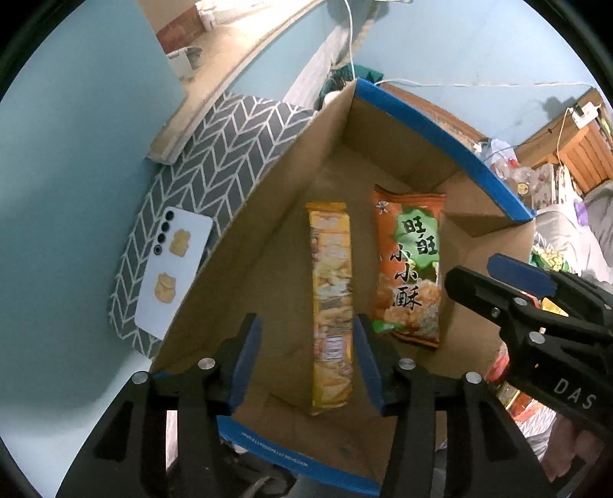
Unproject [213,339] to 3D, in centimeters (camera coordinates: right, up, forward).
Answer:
(-10.2, -9.2, 23.6)

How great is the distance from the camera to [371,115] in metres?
0.191

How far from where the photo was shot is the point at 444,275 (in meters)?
0.246

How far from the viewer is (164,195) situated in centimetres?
25.7

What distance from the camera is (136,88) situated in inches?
6.07

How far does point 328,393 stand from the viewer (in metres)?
0.203

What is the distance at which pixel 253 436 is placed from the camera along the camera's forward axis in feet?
0.448

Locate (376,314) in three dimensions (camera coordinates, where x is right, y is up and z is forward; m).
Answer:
(0.070, -0.057, 0.221)

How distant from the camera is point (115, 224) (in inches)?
8.68

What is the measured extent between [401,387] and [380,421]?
0.213 m

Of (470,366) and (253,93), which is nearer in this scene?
(470,366)

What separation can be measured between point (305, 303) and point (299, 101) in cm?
77.7

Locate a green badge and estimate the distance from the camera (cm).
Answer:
(418, 237), 20.5 cm

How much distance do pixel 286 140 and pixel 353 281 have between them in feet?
0.618

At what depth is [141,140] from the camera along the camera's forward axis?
0.207 metres

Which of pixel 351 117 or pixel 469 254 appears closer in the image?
pixel 351 117

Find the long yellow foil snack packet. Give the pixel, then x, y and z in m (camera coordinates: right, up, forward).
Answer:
(331, 307), at (0.025, -0.046, 0.214)

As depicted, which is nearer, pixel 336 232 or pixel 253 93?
pixel 336 232

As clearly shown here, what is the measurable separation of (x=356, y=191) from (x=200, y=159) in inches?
7.85
